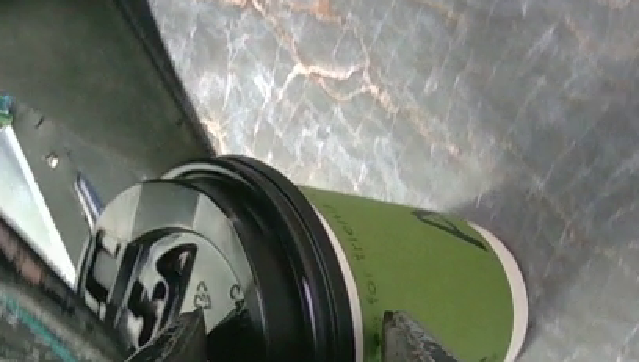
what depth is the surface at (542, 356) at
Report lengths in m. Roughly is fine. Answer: 0.22
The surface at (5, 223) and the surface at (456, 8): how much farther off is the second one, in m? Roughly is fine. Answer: 0.12
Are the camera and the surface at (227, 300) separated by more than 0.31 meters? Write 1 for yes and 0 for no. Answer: 0
